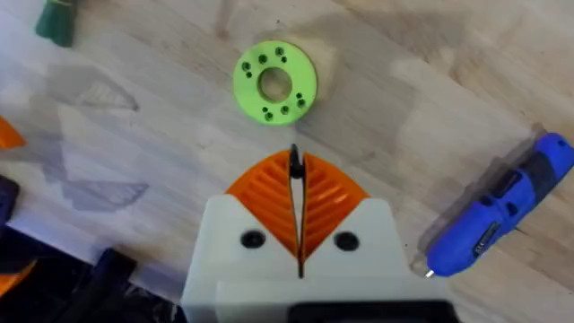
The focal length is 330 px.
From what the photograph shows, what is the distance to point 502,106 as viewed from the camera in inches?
14.45

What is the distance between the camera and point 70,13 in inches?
13.40

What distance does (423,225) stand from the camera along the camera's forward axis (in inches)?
16.56

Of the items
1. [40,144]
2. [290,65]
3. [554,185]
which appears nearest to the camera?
[290,65]

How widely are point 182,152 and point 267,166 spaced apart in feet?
0.806

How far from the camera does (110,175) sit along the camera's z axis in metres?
0.409

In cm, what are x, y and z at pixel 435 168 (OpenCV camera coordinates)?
(17.4, 1.4, 39.4)

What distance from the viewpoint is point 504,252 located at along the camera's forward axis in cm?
43.1

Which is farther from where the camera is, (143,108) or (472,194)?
(472,194)

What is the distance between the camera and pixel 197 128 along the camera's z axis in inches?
15.17

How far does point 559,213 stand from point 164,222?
0.502 m

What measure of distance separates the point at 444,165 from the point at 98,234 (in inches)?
17.92

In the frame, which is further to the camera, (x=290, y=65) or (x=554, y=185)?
(x=554, y=185)

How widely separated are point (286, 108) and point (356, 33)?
107 mm

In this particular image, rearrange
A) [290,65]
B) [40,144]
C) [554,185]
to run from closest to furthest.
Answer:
[290,65], [554,185], [40,144]

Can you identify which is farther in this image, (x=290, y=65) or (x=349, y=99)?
(x=349, y=99)

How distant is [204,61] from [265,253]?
279 millimetres

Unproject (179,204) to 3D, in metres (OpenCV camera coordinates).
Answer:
(-0.142, 0.061, 0.420)

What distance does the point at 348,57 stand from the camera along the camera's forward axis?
0.354 m

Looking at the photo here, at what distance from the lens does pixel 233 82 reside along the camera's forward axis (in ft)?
1.200

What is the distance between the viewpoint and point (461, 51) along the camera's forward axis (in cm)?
34.9

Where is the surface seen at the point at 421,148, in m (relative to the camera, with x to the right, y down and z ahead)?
(0.153, -0.010, 0.386)

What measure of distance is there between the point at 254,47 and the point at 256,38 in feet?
0.070
